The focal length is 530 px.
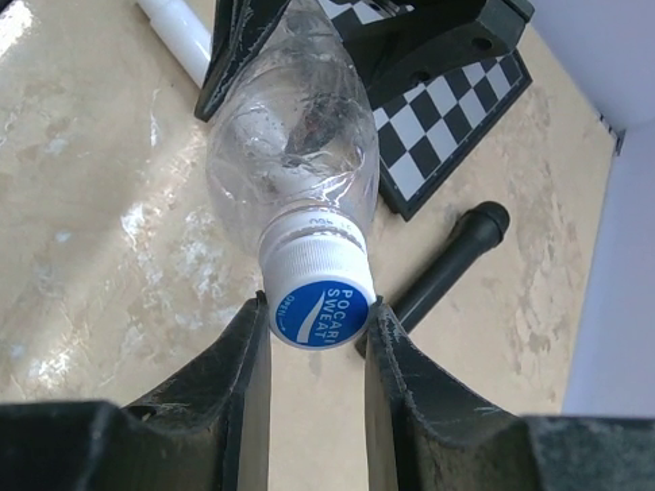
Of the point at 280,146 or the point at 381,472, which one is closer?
the point at 381,472

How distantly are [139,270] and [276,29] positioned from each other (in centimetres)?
22.4

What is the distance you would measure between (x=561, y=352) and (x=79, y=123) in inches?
23.94

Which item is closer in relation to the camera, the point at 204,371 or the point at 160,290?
the point at 204,371

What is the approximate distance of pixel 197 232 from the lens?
0.401 metres

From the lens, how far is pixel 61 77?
0.356m

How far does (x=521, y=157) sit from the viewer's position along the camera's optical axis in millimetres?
681

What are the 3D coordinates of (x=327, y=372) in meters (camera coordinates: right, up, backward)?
(0.000, -0.110, -0.457)

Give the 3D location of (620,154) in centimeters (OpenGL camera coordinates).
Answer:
(47.9, 14.9, -86.6)

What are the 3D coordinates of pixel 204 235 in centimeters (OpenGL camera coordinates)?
(-9.4, 0.8, -40.4)

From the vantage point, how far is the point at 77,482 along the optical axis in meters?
0.035

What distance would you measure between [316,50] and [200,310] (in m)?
0.248

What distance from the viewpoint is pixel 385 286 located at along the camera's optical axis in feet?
1.671

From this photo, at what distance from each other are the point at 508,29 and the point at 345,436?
1.205 ft

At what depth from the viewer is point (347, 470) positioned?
0.456 meters

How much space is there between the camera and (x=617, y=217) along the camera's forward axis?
799 mm

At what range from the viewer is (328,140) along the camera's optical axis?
17.3 centimetres

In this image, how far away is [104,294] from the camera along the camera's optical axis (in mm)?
355

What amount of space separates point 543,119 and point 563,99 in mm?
73

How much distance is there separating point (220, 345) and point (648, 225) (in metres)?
0.810

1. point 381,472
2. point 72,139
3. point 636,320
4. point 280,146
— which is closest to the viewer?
point 381,472

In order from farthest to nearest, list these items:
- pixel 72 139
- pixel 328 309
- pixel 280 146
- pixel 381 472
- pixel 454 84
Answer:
pixel 454 84 > pixel 72 139 > pixel 280 146 > pixel 328 309 > pixel 381 472

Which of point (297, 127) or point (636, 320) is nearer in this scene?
point (297, 127)
